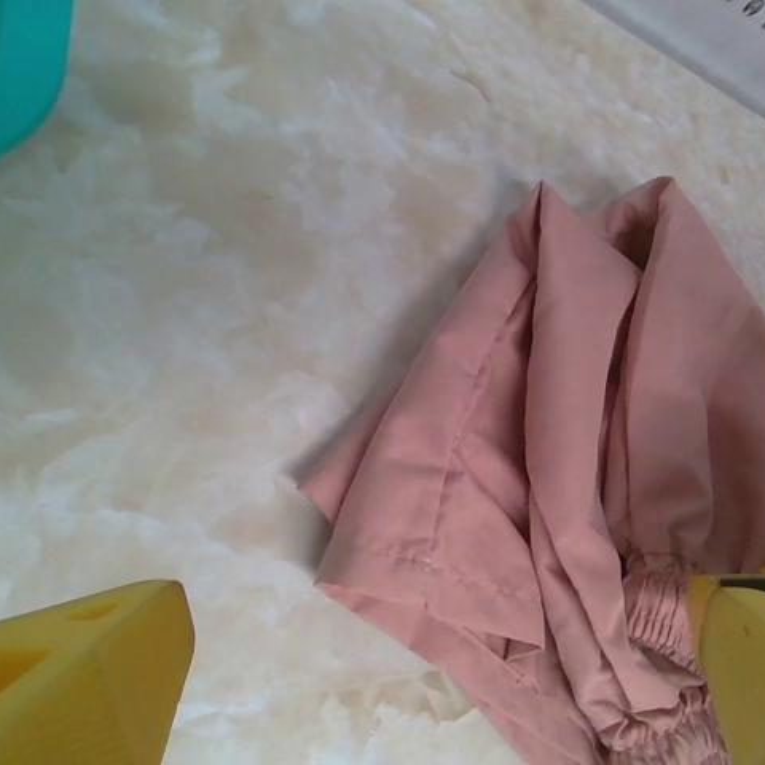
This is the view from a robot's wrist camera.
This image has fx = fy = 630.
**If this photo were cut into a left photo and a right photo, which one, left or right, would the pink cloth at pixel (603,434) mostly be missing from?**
left

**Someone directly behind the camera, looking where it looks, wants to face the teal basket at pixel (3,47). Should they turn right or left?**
left

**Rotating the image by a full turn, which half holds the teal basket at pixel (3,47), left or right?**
left

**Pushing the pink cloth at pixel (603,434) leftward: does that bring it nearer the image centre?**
yes

